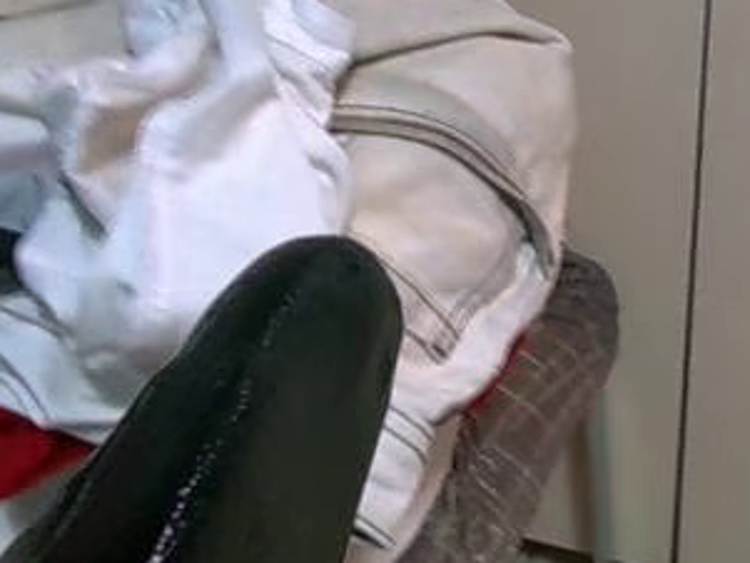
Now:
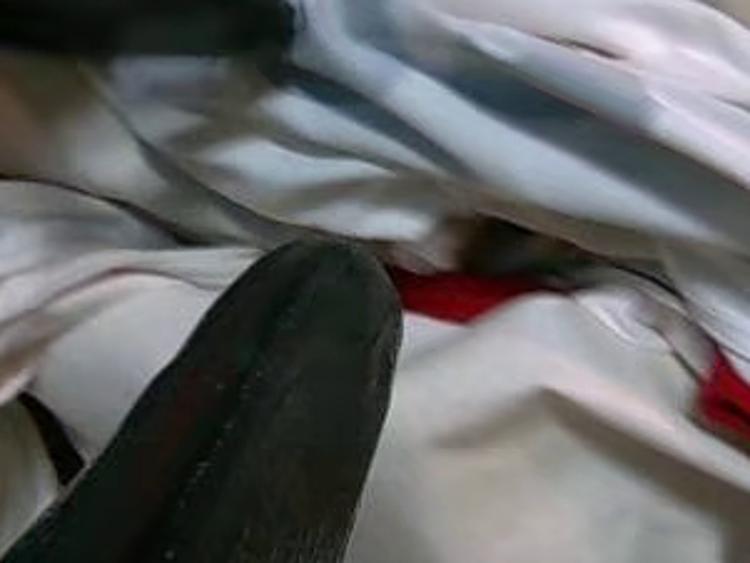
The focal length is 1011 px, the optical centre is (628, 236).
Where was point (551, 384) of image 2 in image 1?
out of view
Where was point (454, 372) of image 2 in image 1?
out of view
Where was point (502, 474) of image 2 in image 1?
out of view
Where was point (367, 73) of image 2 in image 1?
out of view
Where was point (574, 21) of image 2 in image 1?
out of view
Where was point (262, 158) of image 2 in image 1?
out of view
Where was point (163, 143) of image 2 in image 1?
out of view
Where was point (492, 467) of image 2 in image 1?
out of view
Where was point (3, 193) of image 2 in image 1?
out of view
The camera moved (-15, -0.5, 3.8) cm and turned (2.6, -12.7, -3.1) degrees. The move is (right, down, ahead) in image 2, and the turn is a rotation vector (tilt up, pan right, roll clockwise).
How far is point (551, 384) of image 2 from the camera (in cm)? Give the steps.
Match in image 1: out of view, so can't triangulate
Depth ≈ 25.1 cm
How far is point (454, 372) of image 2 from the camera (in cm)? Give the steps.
Match in image 1: out of view, so can't triangulate
Depth ≈ 25.6 cm
